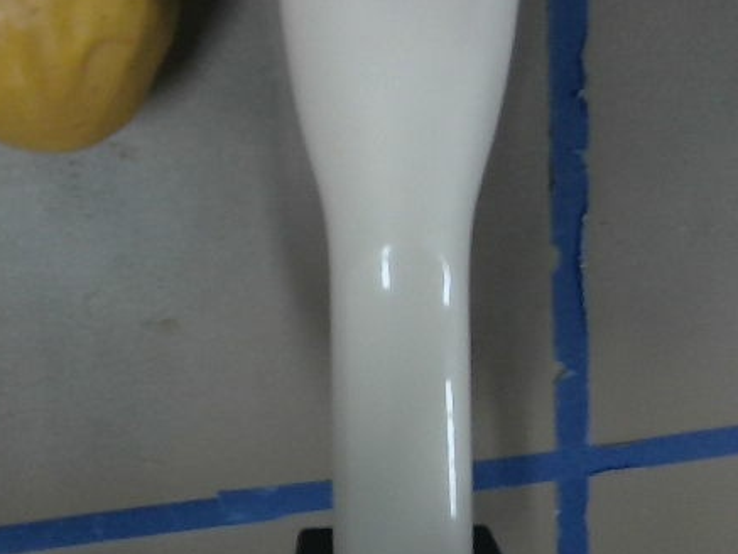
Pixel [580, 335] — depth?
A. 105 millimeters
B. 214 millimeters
B
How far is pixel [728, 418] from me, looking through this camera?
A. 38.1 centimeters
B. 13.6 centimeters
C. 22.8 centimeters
C
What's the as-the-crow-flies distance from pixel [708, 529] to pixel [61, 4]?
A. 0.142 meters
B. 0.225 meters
B
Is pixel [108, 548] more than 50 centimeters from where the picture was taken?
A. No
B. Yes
A
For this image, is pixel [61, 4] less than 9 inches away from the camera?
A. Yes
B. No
A
